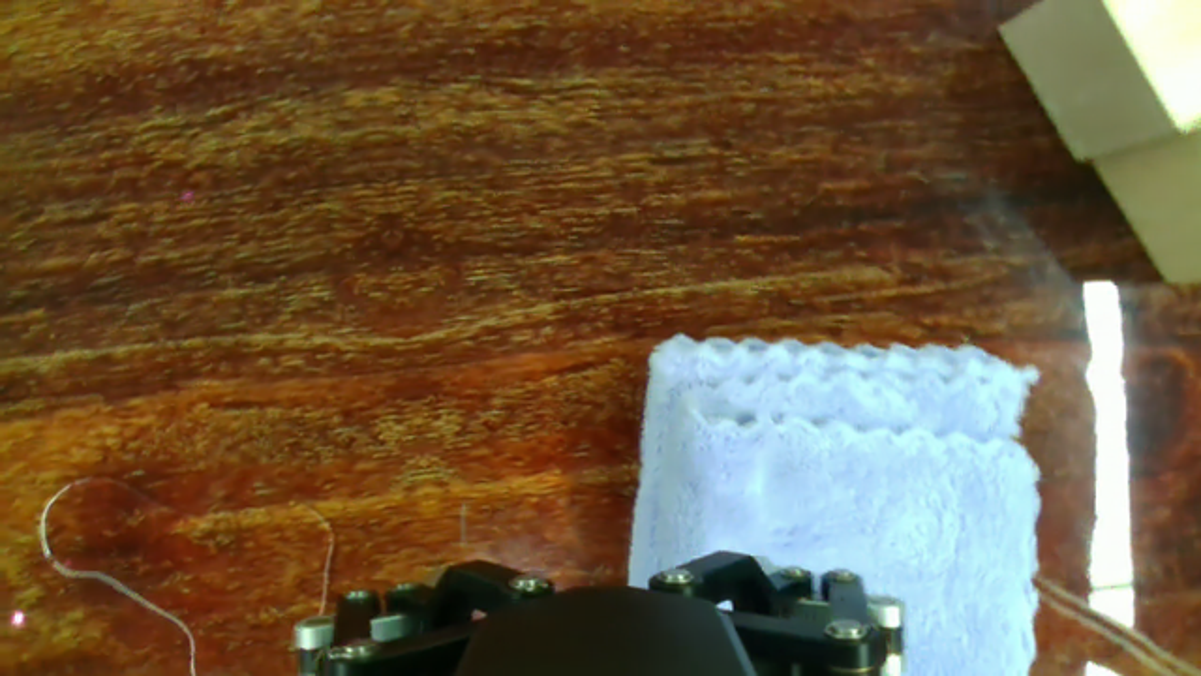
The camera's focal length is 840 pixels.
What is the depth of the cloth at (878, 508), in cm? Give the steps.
Actual size ≈ 14.8 cm
Opposite edges: (637, 499), (1036, 514)
Size in pixels = √((1036 - 637)² + (514 - 499)²) = 399 px
Depth = focal length · actual size / size in pixels = 840 · 14.8 / 399 = 31.2 cm
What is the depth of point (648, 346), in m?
0.33
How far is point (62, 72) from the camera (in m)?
0.31
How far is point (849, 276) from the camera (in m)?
0.33
